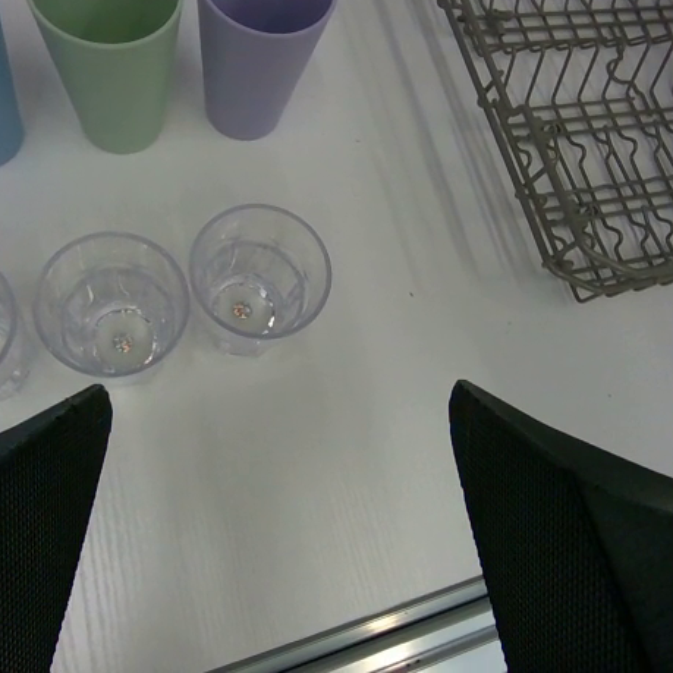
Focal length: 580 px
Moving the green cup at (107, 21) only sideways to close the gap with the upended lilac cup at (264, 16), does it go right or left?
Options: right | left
right

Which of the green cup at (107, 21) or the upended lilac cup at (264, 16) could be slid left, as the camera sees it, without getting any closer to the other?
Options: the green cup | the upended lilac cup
the green cup

